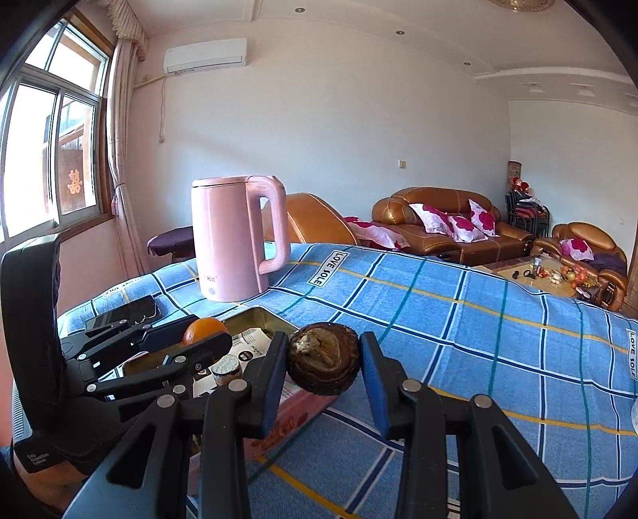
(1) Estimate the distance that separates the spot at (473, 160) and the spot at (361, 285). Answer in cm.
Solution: 356.2
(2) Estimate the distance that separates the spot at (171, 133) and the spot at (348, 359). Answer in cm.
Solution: 247.2
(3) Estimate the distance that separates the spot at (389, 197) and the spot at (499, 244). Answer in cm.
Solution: 134.2
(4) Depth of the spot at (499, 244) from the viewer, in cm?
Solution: 211.5
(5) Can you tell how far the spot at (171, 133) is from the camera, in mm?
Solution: 1655
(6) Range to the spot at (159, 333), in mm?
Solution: 154
